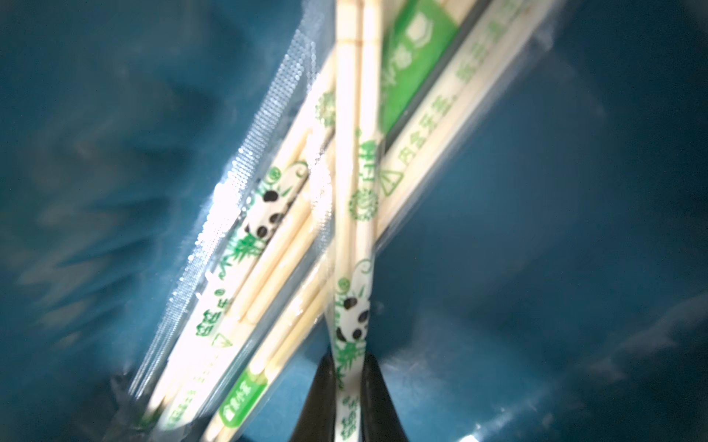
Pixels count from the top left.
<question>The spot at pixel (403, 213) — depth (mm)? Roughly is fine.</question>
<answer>68</answer>
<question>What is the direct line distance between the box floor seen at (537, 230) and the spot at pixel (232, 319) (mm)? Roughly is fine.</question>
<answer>96</answer>
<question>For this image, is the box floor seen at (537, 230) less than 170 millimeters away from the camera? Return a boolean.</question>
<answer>True</answer>
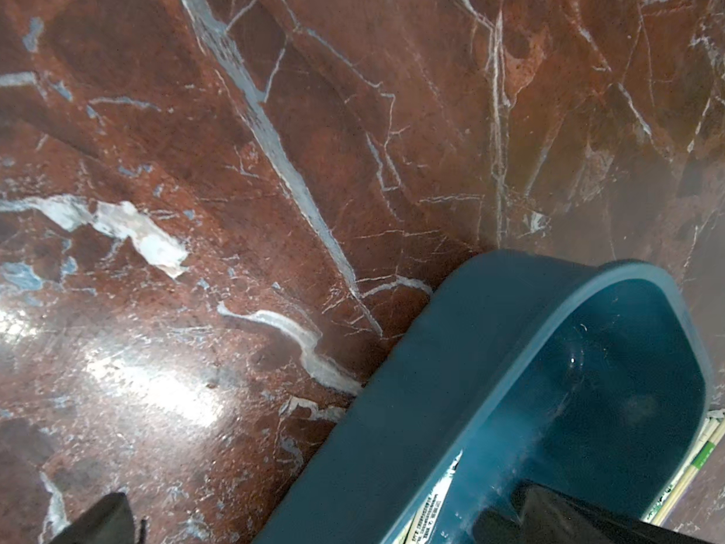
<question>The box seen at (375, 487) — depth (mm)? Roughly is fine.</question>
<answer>138</answer>
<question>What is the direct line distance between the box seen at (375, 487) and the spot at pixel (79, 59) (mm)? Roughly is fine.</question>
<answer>156</answer>
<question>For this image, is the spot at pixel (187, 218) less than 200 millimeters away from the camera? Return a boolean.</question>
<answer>True</answer>
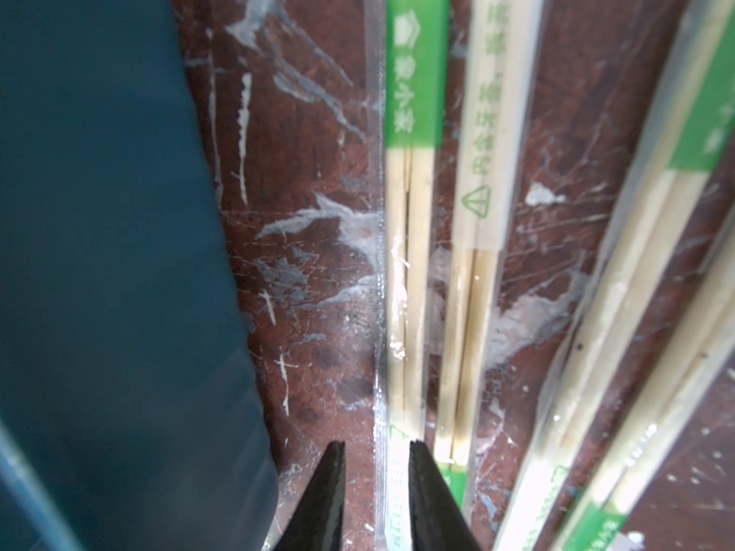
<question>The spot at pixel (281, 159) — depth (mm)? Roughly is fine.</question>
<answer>85</answer>
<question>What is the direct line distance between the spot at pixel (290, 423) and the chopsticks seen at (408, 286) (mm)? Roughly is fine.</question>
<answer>77</answer>
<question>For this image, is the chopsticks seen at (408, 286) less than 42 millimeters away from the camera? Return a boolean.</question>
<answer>False</answer>
